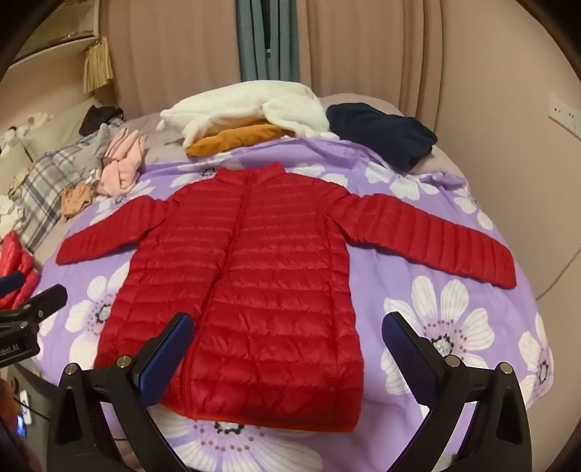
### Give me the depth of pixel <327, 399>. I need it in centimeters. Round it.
20 centimeters

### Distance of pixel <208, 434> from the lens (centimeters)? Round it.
19 centimeters

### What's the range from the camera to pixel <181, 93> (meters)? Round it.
1.09 meters

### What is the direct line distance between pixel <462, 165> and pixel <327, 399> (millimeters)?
1349 millimeters

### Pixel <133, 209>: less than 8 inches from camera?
No

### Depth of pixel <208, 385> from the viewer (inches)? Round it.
8 inches

